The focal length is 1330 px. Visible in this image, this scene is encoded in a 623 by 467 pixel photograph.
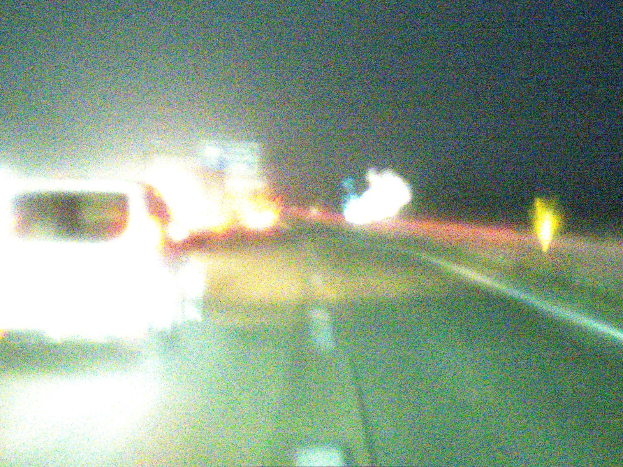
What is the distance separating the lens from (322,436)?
9218mm

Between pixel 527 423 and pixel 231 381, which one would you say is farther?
pixel 231 381

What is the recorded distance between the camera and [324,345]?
14717 mm

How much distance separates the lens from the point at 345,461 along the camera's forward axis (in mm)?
8094

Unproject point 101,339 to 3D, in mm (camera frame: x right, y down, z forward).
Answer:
(-1759, 886, 11200)

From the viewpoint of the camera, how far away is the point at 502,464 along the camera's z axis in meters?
8.08

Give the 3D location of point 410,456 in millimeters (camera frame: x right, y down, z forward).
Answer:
(626, 1391, 8383)

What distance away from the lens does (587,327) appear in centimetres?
1831

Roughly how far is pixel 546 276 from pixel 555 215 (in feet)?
4.20

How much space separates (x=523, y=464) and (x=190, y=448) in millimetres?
2076

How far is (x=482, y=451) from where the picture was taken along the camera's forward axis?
8603mm

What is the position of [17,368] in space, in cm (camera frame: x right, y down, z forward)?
(-249, 114, 1132)

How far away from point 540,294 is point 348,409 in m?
13.9

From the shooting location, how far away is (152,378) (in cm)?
1141

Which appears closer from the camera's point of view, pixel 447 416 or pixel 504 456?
pixel 504 456

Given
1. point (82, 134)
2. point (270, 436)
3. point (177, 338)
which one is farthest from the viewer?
point (82, 134)

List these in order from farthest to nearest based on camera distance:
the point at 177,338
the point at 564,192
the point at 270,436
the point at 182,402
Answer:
the point at 564,192
the point at 177,338
the point at 182,402
the point at 270,436

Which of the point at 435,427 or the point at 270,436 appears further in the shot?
the point at 435,427

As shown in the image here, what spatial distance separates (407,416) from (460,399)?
114cm

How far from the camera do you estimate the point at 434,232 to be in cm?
7784

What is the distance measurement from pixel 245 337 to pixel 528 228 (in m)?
12.2

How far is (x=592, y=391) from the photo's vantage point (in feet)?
38.0

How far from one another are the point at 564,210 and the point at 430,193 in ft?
166
